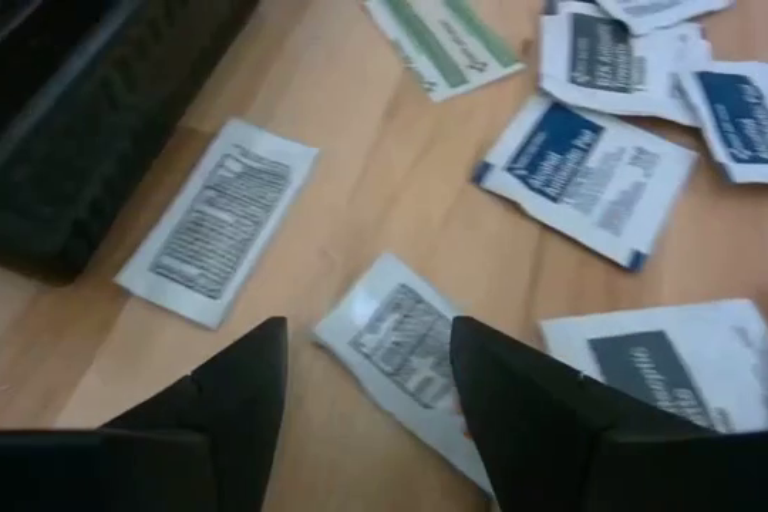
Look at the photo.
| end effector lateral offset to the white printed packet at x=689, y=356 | 7.7cm to the right. |
